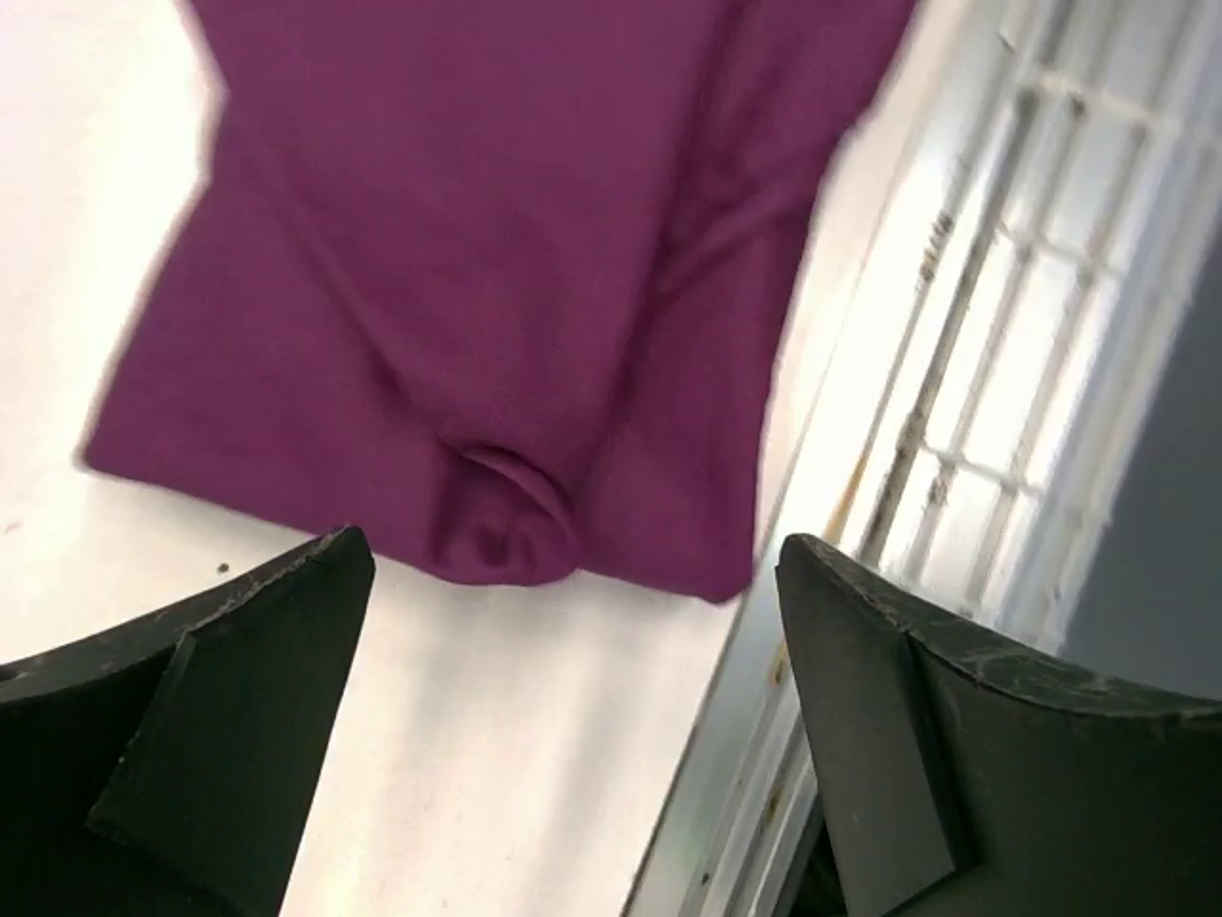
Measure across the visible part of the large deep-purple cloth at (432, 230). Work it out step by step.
Real size ~ 18.0 cm
Edge pixels: (210, 177), (784, 315)
Size in the image = sqrt((784 - 210)**2 + (315 - 177)**2) = 590 px
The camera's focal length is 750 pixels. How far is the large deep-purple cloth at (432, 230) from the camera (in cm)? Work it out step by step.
Distance = focal length * real size / size in the image = 750 * 18.0 / 590 = 22.9 cm
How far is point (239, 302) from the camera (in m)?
0.217
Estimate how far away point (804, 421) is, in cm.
29.8
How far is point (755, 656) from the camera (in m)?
0.301
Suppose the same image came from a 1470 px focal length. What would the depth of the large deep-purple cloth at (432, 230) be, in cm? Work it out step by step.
Distance = focal length * real size / size in the image = 1470 * 18.0 / 590 = 44.8 cm
